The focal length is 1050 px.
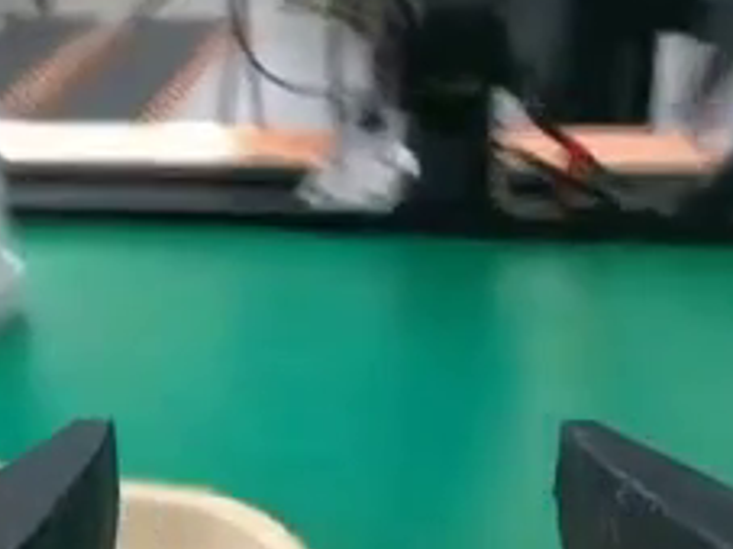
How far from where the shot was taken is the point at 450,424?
0.473 meters

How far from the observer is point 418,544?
1.336ft

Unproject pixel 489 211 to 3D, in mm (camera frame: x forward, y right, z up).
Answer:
(631, 70, 37)

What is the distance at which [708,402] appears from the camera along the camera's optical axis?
488mm

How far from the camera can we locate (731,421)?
18.74 inches

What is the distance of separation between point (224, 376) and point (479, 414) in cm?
12.6

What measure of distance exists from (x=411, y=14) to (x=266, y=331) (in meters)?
0.183

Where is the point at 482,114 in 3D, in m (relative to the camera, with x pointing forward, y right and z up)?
(0.608, 0.064, 0.091)

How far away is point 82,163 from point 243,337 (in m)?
0.251

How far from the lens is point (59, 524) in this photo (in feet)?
0.261

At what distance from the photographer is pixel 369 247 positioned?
24.84 inches

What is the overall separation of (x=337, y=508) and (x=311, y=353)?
118 mm

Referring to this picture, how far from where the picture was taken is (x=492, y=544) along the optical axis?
16.01 inches

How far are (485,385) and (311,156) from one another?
0.260m

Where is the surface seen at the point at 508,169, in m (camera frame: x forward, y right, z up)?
(0.652, 0.084, 0.064)

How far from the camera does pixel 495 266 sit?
1.990ft

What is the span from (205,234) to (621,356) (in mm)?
267

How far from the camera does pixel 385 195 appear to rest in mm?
643
